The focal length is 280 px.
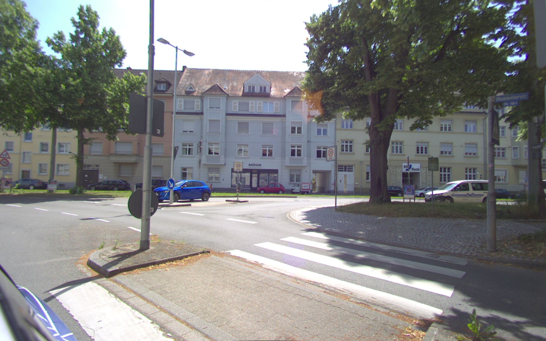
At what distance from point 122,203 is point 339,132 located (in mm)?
31460

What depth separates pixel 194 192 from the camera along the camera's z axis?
19.2 metres

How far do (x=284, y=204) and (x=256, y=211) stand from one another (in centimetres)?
526

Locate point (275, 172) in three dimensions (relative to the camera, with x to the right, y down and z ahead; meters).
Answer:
(0.91, 0.48, 40.90)

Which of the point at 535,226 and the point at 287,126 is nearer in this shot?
the point at 535,226

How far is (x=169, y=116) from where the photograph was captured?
40562 millimetres

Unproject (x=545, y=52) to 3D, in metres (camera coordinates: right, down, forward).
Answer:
(1.94, -0.80, 1.99)

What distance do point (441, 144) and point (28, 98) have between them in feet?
157

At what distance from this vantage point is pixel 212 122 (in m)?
39.9

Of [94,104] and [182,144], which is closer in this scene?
[94,104]

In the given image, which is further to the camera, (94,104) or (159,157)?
(159,157)

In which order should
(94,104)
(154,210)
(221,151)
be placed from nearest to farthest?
(154,210) < (94,104) < (221,151)

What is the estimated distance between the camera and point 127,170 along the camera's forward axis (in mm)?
40096

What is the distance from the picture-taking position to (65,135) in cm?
3993

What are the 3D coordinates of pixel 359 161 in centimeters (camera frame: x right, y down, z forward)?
(1312, -115, 4087)

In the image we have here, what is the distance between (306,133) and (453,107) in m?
22.7

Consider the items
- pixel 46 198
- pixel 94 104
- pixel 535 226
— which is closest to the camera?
pixel 535 226

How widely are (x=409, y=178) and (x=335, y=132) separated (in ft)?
44.1

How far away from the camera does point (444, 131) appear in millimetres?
41486

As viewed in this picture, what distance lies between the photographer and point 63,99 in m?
22.7

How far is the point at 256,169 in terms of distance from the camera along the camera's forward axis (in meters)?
41.1

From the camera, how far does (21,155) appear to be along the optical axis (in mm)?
39775

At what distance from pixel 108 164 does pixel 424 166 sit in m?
45.1
